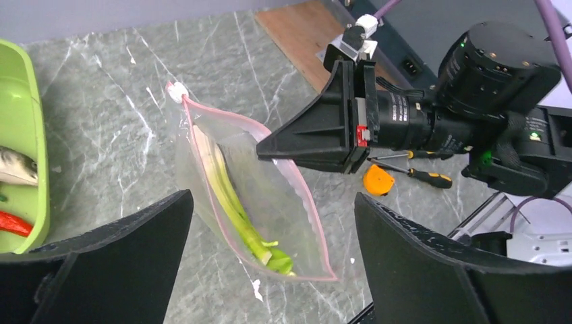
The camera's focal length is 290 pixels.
1. Left or right: where is the red chili relative to the jaws?
left
2. How far must the jaws travel forward to reach the level of the red chili?
9.2 cm
